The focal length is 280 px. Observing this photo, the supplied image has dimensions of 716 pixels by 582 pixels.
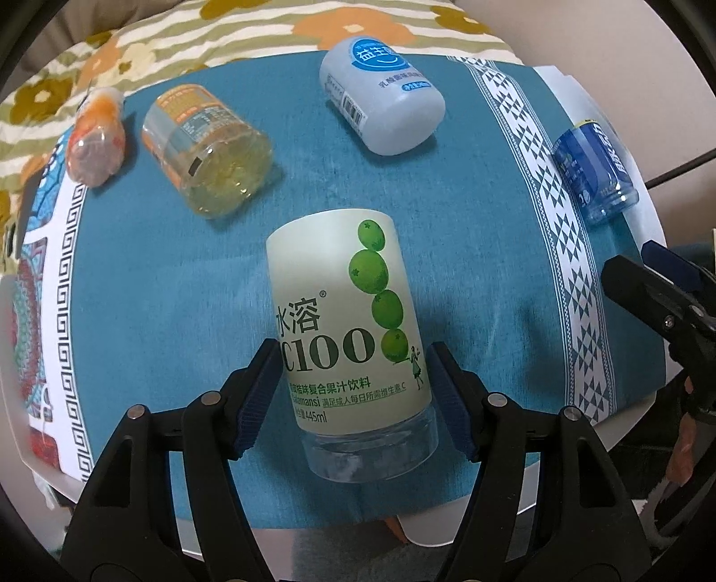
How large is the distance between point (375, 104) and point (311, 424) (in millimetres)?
161

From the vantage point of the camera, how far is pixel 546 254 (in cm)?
18.0

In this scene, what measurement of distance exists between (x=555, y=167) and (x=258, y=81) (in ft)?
0.953

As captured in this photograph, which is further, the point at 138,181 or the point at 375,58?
the point at 138,181

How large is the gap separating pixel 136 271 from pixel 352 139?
0.595 ft

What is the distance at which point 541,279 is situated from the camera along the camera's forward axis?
0.175m

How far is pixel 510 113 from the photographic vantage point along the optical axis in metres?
0.213

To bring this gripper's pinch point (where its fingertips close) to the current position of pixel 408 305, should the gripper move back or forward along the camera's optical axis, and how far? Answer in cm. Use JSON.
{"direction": "back", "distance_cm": 2.2}

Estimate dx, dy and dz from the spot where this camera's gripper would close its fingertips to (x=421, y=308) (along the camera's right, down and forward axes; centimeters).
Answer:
(3.9, -1.4, 3.1)

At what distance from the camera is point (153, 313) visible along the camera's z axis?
0.469 feet

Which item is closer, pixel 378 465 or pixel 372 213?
pixel 378 465

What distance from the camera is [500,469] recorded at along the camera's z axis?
0.048m

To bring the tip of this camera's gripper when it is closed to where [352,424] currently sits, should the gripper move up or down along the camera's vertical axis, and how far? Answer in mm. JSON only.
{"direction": "down", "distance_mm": 18}

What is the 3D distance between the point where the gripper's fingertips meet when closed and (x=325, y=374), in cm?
4.0

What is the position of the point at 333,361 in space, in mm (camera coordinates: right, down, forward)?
(-8, 30, 92)

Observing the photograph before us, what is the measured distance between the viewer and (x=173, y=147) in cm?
11.2

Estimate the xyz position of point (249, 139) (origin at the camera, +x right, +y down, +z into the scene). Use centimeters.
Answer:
(-5.6, -7.1, 12.5)

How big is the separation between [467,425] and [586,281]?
0.207 meters

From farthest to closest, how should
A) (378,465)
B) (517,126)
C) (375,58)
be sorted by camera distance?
(517,126) > (375,58) > (378,465)

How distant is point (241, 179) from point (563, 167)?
0.906 feet

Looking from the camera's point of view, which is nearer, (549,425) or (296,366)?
(549,425)

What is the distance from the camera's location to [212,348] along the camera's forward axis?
0.144m

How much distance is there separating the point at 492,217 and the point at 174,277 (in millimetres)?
222

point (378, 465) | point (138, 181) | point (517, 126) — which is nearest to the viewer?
point (378, 465)

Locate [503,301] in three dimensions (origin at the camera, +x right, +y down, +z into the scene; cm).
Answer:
(10.0, 1.9, 16.8)

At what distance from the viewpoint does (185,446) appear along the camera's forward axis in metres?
0.052

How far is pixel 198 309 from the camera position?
0.148 metres
